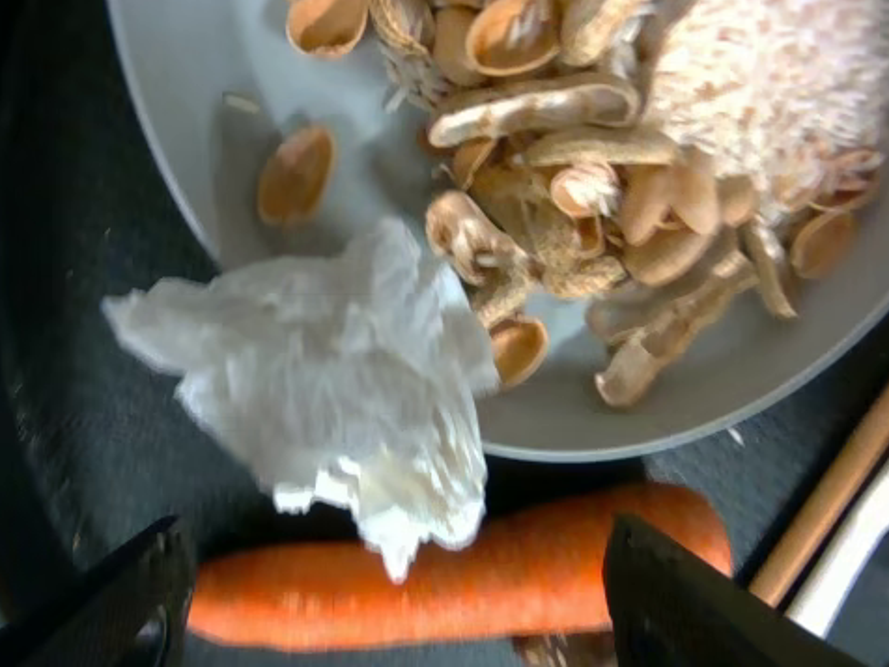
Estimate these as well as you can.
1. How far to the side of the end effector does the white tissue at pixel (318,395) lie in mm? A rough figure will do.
Relative to the jaws, the side-to-side position of the white tissue at pixel (318,395) is 12 millimetres to the left.
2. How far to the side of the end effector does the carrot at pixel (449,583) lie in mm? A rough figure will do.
Relative to the jaws, the side-to-side position of the carrot at pixel (449,583) is 11 millimetres to the right.
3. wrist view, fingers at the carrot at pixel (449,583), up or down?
Pointing the TCP at the carrot at pixel (449,583) means moving it in the image down.
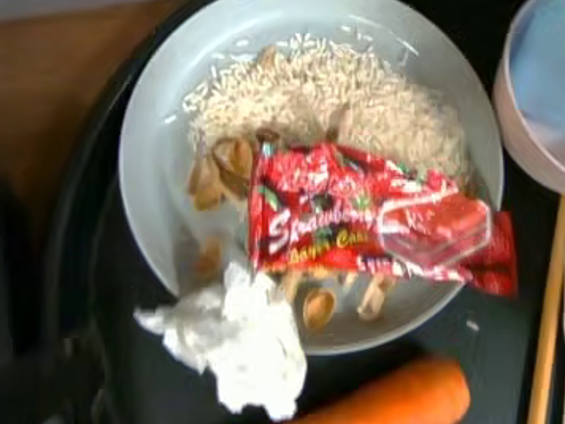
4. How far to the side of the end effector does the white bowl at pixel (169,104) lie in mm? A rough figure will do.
Relative to the jaws, the side-to-side position of the white bowl at pixel (169,104) is 95 millimetres to the left.
